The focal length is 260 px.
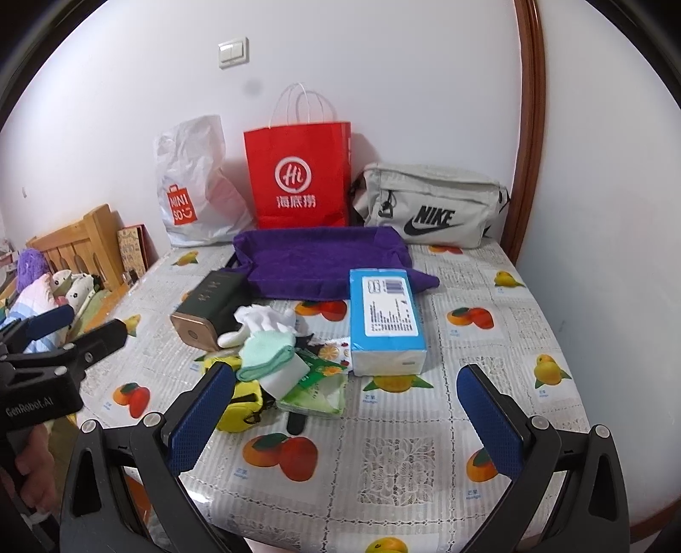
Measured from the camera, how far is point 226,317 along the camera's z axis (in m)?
0.35

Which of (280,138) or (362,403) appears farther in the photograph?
(280,138)

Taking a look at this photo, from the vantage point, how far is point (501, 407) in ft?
0.23

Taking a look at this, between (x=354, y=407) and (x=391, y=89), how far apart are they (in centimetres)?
68.6

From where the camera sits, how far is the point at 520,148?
53.8 centimetres

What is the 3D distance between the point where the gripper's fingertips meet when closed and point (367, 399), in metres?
0.19

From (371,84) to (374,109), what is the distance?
69mm

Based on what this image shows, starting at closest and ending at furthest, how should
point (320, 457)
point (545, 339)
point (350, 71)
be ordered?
point (320, 457)
point (545, 339)
point (350, 71)

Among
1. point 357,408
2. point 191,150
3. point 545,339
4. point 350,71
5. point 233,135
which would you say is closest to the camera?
point 357,408

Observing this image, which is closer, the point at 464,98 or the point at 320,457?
the point at 320,457

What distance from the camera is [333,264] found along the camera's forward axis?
524 mm

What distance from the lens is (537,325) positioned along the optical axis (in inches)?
14.87

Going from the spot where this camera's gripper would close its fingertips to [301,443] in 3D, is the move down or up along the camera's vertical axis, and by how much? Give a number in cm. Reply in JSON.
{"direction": "down", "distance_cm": 13.2}

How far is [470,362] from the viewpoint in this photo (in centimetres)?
32.6

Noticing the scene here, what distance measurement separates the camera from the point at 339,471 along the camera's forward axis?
0.728 feet

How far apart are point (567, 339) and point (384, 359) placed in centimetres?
50.3

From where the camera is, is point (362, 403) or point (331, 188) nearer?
point (362, 403)

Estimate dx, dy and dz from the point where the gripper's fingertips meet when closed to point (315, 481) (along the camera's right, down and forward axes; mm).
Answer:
(-32, 158, 83)

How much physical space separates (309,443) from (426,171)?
0.58 metres

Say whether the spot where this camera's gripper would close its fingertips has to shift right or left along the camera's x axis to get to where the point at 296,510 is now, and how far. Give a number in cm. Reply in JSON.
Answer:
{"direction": "left", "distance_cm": 4.9}

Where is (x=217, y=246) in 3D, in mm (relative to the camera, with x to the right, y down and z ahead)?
(-328, -108, 607)

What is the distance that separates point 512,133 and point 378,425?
0.78 metres

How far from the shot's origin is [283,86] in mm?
514

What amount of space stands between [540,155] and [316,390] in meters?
0.77

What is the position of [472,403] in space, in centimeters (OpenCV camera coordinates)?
(5.1, 4.6, 9.0)

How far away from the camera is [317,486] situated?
8.18 inches

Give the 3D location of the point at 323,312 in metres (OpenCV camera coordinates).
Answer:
(-0.035, 0.037, 0.419)
